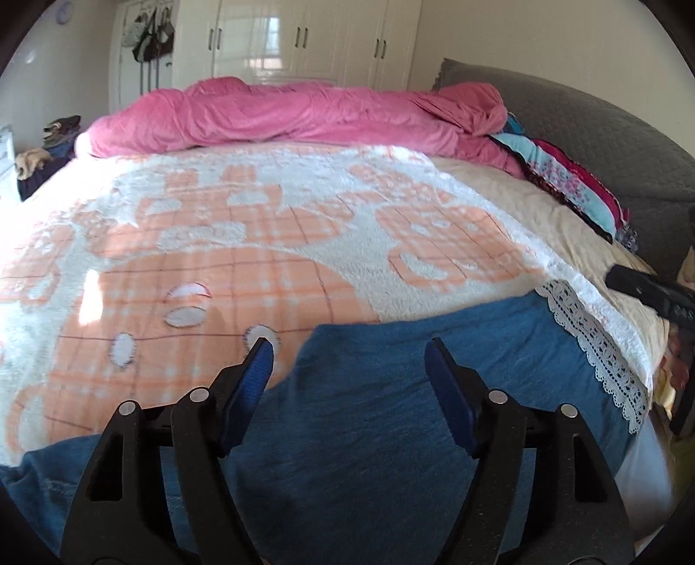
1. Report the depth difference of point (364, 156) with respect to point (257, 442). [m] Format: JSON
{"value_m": 0.449}
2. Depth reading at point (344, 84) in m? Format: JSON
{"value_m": 2.163}
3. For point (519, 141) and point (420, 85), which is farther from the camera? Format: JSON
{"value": "point (420, 85)"}
